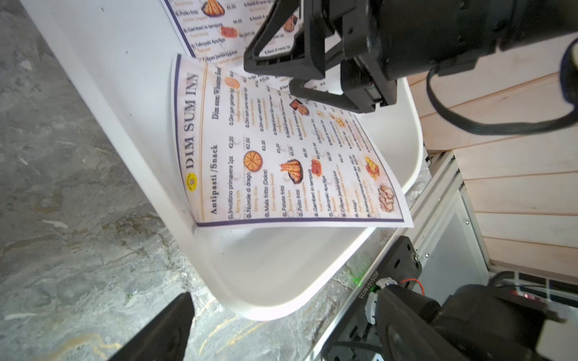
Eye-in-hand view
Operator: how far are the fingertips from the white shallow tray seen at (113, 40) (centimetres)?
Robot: 20.5 cm
